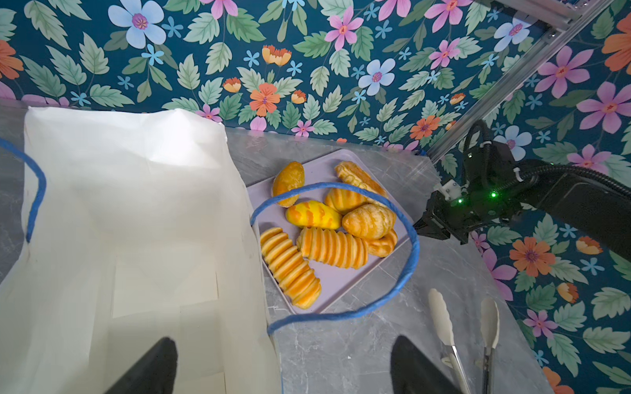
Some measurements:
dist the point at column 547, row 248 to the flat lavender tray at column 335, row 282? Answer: approximately 51.3 centimetres
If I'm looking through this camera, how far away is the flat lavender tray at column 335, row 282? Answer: approximately 51.2 centimetres
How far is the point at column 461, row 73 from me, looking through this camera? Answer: approximately 68.2 centimetres
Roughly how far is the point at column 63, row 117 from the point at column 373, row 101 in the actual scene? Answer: approximately 63.0 centimetres
